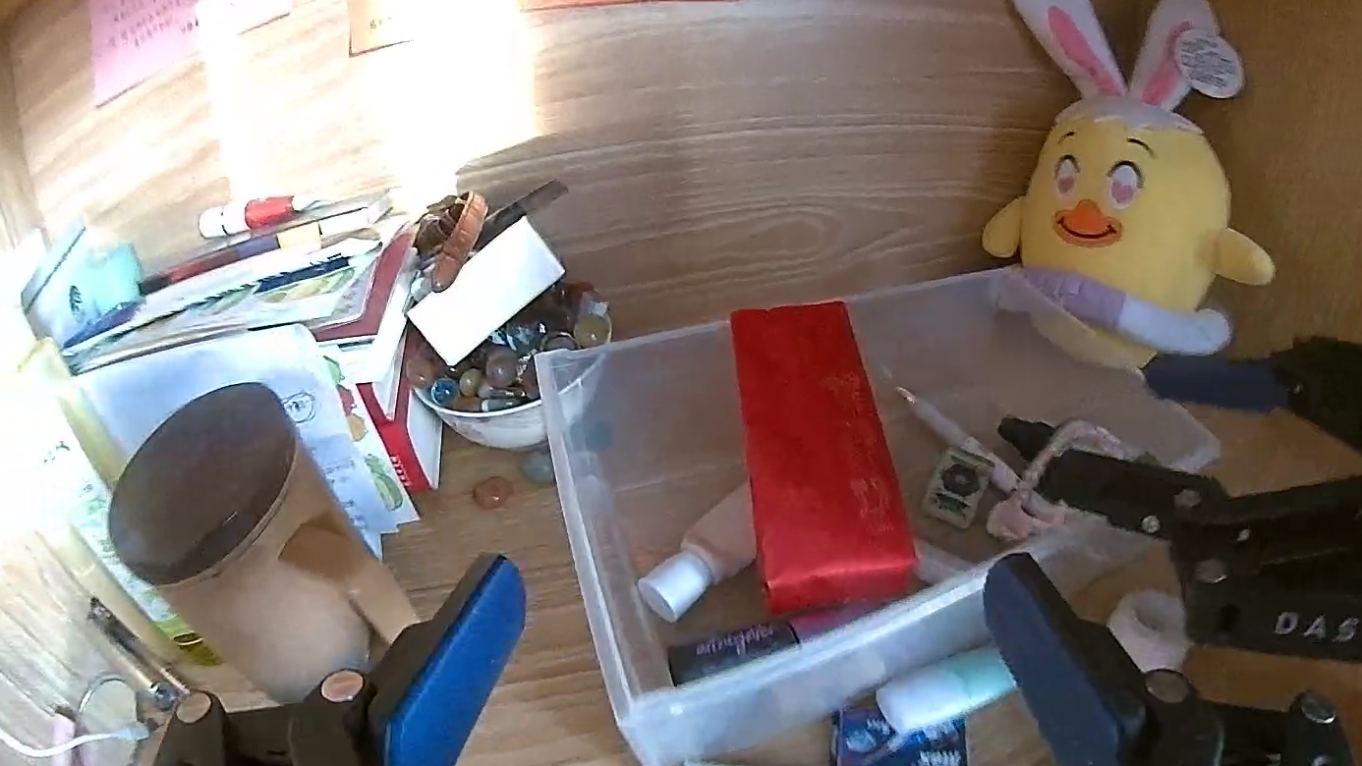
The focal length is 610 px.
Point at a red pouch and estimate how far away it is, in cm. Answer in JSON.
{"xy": [834, 537], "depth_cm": 20.7}
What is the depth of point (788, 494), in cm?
21.7
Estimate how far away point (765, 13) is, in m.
0.284
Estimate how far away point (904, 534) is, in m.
0.209
